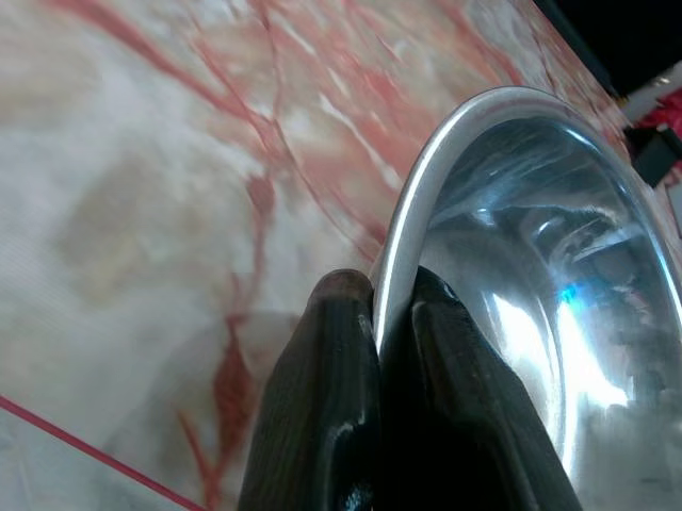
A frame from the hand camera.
1. Nearer to camera: the surface at (64, 490), or the surface at (530, 253)?
The surface at (64, 490)
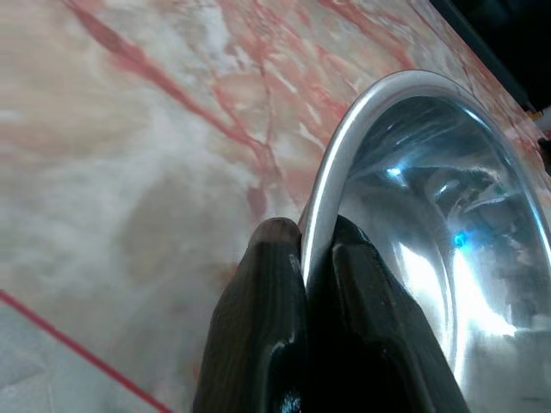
2. Nearer to camera: the surface at (164, 182), or the surface at (184, 29)?
The surface at (164, 182)
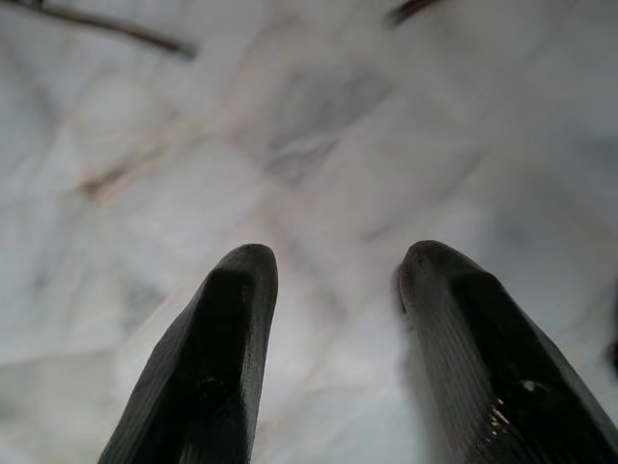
3. Nearer to camera: the surface at (350, 330), or the surface at (130, 342)?
The surface at (350, 330)
